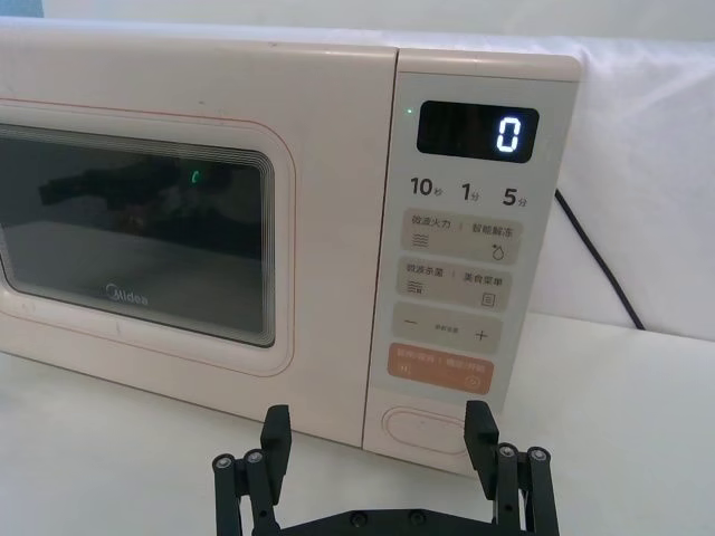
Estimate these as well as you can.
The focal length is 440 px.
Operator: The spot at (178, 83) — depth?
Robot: 22.7 cm
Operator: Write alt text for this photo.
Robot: A black gripper in front of a pale pink microwave on a white surface.
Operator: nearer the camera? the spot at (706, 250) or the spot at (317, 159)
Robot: the spot at (317, 159)
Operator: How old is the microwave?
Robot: Can't tell from the photo.
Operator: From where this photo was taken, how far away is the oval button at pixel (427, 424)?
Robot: 26.2 cm
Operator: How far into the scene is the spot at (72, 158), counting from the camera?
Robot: 26.8 cm
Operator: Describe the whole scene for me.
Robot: A pale pink microwave with a dark window and a light grey control panel sits on a white surface. A black two-jawed gripper reaches in from the bottom of the view, and a black cable runs down behind the microwave on the right.
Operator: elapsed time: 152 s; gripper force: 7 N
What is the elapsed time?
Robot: The elapsed time is 152 s.
